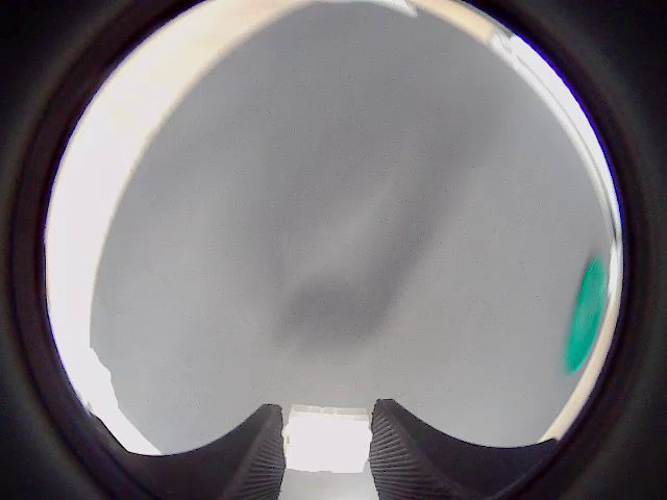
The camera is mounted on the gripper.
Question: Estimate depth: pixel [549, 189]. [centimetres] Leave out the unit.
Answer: 11.1

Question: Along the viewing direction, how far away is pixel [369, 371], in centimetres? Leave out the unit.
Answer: 11.4

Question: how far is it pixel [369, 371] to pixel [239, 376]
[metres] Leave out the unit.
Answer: 0.056

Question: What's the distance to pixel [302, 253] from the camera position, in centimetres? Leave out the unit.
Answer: 11.0

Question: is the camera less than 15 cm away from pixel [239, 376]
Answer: yes

